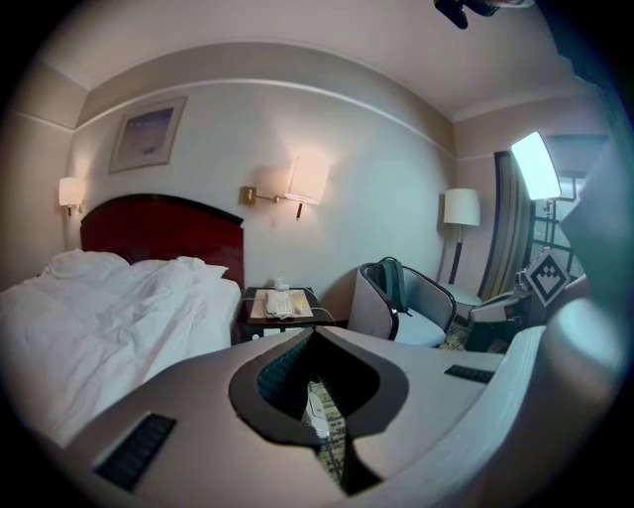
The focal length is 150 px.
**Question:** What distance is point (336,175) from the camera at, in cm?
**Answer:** Roughly 112.0 cm.

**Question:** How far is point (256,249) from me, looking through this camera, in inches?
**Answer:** I'd say 42.6 in.

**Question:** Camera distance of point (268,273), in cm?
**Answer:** Roughly 114.5 cm from the viewpoint.

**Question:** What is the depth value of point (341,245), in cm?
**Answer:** 125.0 cm.

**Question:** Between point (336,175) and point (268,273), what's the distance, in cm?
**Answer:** Approximately 94.5 cm.

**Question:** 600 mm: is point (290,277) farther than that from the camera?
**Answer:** yes

